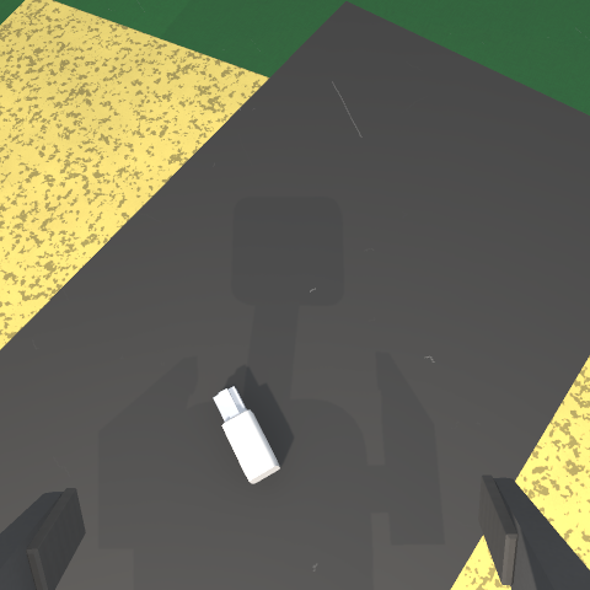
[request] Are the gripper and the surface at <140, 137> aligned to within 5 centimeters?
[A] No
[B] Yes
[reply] [A] No
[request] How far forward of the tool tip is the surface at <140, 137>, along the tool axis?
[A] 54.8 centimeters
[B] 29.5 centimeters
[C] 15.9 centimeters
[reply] [B] 29.5 centimeters
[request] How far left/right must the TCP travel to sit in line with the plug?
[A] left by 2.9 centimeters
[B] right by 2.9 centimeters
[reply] [A] left by 2.9 centimeters
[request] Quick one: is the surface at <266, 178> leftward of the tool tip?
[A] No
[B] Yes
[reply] [B] Yes
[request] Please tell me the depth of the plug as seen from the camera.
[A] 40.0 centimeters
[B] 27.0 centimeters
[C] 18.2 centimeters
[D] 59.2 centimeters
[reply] [B] 27.0 centimeters
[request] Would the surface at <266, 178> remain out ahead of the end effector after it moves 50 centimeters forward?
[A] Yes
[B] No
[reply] [B] No
